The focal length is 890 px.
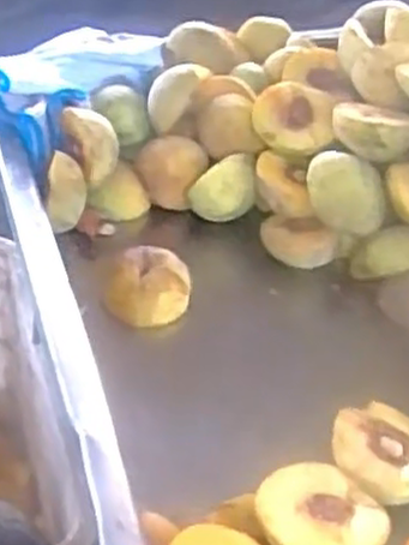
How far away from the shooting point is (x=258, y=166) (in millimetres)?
666

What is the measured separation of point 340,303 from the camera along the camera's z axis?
64.8 centimetres

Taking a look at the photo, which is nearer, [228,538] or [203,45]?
[228,538]

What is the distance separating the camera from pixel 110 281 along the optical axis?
61.2cm

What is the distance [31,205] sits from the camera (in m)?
0.62

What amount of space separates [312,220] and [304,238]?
0.048 feet

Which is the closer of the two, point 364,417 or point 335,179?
point 364,417

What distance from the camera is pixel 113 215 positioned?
0.69 meters

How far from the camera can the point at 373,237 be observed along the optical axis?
0.64 m

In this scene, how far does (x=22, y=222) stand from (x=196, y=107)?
0.648 feet

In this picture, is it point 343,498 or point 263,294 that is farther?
point 263,294

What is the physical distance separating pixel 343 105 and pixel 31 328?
0.31 m

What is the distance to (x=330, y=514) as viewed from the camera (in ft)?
1.54

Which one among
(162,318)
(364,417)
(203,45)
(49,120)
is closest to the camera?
(364,417)

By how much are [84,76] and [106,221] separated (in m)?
0.15

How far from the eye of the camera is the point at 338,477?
486 millimetres

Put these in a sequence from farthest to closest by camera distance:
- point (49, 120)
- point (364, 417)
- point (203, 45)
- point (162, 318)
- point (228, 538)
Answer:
point (203, 45)
point (49, 120)
point (162, 318)
point (364, 417)
point (228, 538)

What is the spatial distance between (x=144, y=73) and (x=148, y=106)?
3.8 cm

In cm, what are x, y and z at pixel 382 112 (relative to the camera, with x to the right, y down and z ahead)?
(12.9, -11.7, 65.0)

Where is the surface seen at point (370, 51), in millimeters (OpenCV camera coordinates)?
(128, -170, 680)

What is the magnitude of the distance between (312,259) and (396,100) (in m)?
0.13

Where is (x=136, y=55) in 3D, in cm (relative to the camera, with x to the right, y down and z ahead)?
(-5.9, -19.0, 76.1)

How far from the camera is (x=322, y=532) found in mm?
462
